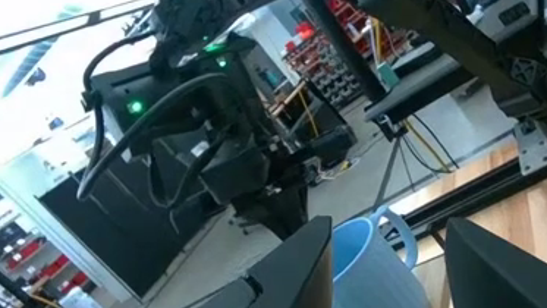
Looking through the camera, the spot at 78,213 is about 201 inches away.
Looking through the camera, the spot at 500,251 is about 3 inches away.
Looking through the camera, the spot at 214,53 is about 17 inches away.
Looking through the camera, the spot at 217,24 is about 17 inches away.
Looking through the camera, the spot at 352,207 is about 141 inches away.
